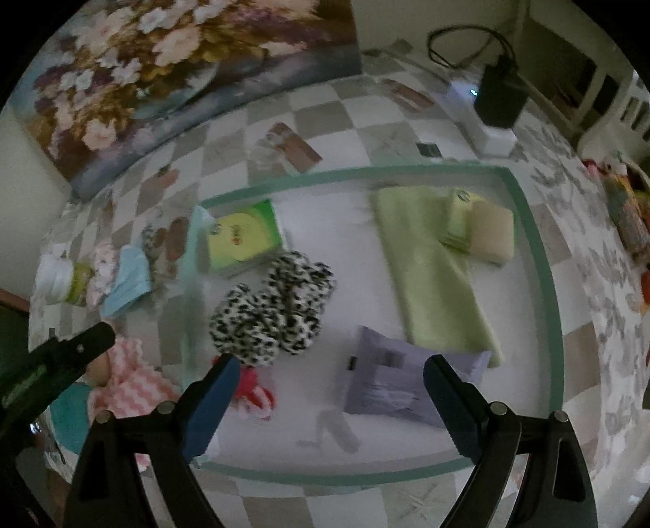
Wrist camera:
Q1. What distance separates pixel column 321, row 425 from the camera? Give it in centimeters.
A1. 16.8 cm

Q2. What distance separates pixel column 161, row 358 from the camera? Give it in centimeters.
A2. 20.2 cm

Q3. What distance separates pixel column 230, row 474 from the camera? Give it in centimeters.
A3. 13.8 cm

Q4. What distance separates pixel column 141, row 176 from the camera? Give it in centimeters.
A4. 28.4 cm

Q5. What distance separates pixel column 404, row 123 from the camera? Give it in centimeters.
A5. 22.9 cm

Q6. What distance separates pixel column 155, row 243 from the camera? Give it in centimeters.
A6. 23.8 cm

